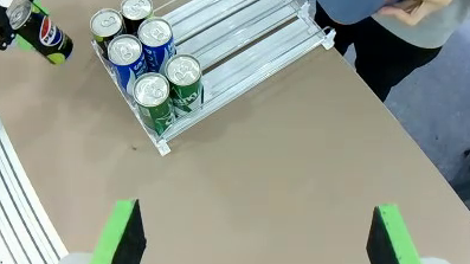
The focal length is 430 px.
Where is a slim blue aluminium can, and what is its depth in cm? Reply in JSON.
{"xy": [124, 47], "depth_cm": 60.0}
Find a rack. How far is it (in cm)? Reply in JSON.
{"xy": [232, 14], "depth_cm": 80.1}
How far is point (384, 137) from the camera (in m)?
0.727
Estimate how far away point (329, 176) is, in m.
0.692
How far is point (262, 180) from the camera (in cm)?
68.2
